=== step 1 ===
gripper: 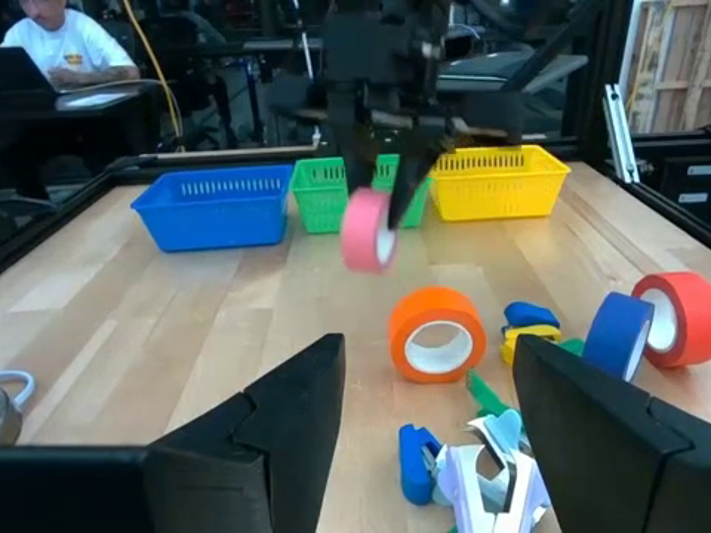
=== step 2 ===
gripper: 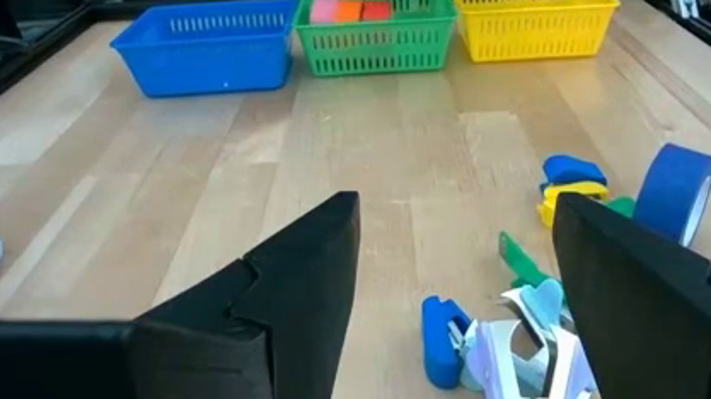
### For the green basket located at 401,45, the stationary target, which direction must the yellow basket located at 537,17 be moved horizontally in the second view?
left

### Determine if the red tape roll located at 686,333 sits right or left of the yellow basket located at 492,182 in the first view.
right

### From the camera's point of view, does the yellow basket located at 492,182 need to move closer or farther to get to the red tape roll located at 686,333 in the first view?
closer

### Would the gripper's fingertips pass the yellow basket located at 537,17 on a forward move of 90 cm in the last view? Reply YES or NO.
YES.

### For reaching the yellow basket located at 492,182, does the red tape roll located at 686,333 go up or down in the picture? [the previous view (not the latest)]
up

